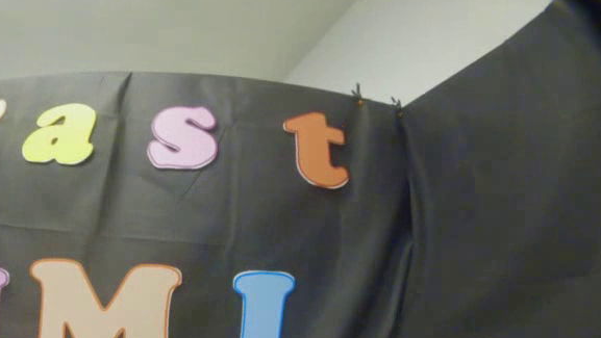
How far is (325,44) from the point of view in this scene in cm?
202.0

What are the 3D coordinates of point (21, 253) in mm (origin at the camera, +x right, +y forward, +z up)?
(-657, 566, -209)

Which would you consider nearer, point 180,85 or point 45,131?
point 45,131

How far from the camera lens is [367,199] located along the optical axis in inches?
40.68

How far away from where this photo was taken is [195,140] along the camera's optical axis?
908 mm

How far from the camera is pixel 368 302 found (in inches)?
34.79

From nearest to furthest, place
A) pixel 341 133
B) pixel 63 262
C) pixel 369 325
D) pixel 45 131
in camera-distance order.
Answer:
pixel 63 262, pixel 45 131, pixel 369 325, pixel 341 133

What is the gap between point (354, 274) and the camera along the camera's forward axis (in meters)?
0.900

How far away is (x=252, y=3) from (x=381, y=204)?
154.4 centimetres

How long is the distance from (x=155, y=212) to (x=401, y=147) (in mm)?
856

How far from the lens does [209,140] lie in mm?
924

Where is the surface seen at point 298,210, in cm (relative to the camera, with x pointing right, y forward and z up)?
(-0.6, 93.3, -12.9)

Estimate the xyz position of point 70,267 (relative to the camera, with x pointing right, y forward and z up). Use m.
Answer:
(-0.533, 0.612, -0.256)

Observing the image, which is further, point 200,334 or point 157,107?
point 157,107

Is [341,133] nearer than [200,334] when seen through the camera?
No

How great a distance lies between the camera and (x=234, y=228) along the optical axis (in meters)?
0.837

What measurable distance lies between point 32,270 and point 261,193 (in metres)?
0.646

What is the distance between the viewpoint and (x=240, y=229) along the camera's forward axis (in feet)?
2.760

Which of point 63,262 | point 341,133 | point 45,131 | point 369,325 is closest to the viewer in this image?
point 63,262

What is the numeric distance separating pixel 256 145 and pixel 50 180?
0.591 metres

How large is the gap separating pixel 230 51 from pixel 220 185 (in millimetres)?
1618

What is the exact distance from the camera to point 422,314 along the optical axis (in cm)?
83.1

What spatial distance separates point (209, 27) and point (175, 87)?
3.951ft
